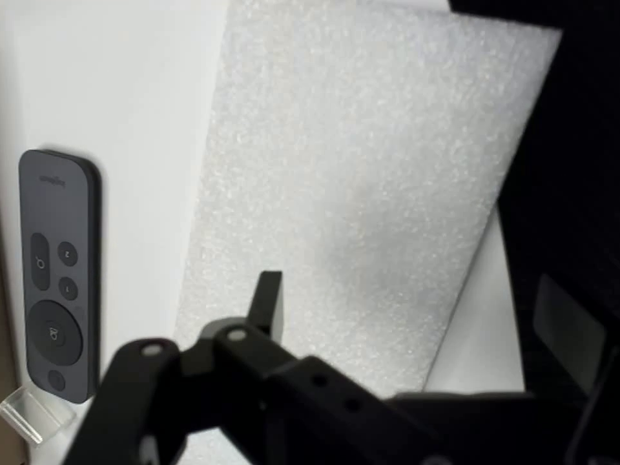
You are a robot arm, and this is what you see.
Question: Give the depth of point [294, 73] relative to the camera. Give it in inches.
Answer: 7.4 inches

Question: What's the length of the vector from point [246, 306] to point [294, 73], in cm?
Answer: 10.7 centimetres

